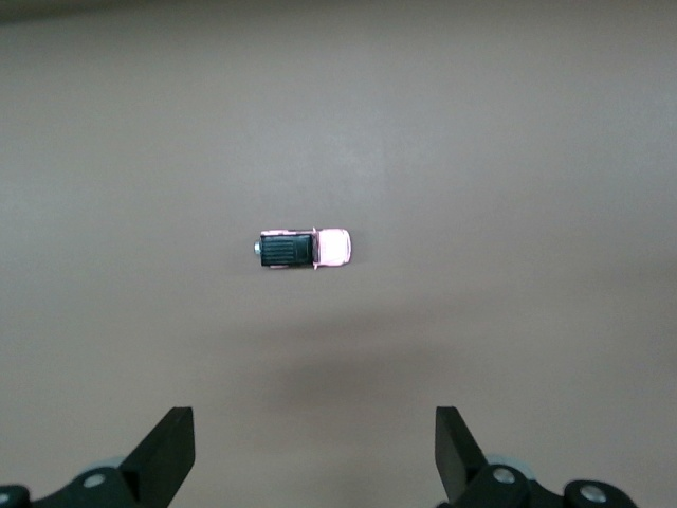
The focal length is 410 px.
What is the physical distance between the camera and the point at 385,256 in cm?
60.2

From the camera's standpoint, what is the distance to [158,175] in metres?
0.594

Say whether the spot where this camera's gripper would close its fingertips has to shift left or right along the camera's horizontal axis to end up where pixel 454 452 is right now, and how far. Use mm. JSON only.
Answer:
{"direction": "right", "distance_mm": 44}

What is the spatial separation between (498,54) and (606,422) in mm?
572

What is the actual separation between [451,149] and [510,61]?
0.148 metres

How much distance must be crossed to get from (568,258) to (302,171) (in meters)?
0.412

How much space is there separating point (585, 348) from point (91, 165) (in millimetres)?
780

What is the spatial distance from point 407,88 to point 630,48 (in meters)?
0.320

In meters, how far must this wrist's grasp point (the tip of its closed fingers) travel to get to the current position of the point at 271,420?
0.503

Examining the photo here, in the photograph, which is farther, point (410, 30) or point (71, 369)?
point (71, 369)

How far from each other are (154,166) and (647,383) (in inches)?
31.61

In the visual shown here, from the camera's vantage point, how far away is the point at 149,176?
0.594 m

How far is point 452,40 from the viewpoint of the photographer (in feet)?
1.891

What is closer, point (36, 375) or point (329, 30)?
point (329, 30)

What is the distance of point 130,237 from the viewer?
601mm

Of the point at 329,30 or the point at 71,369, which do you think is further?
the point at 71,369

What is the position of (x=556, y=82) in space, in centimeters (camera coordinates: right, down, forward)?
(30.7, -25.2, 58.0)

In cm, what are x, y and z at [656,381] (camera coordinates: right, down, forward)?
(47.6, 18.6, 61.5)

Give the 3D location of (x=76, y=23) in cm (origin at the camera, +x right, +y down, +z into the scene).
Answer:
(-37.6, -33.3, 57.7)

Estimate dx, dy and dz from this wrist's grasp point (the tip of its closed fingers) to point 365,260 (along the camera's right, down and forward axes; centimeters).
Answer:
(4.5, -5.9, 43.9)

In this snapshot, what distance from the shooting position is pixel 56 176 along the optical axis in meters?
0.594

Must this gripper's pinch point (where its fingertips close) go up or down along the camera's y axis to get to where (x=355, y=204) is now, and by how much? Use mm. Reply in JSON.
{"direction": "up", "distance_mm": 140}

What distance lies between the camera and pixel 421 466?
2.058ft

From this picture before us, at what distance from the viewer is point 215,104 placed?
585mm

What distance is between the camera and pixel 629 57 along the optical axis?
1.893 feet
